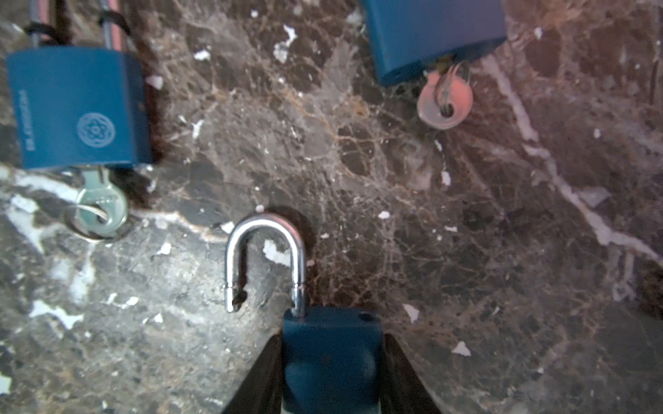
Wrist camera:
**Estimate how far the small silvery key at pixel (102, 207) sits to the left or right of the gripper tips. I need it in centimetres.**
left by 7.9 centimetres

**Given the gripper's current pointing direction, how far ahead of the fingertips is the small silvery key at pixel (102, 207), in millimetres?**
around 14 millimetres

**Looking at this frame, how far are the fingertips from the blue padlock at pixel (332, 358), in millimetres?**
around 13 millimetres

